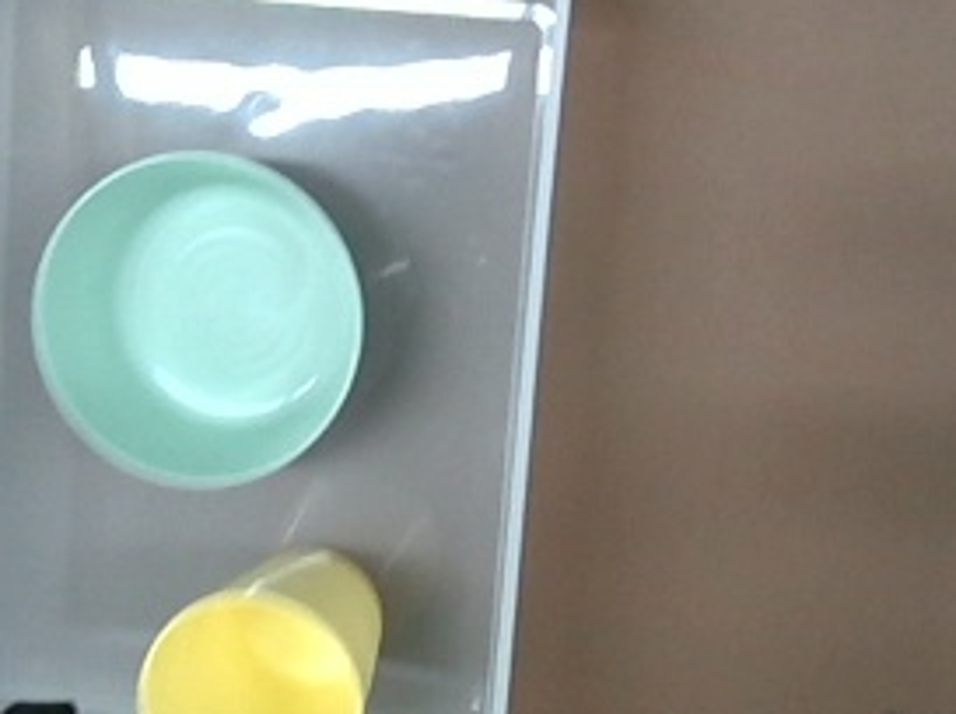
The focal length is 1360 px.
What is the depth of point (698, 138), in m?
0.512
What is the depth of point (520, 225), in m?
0.521
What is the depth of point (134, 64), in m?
0.526
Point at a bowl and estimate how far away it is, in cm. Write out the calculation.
Location: (197, 320)
Endpoints: (33, 320), (365, 320)
Size in the image = 365 − 33 = 332 px
True size ≈ 12.2 cm
Distance from the camera = focal length × true size / size in the image = 1360 × 12.2 / 332 = 50.0 cm
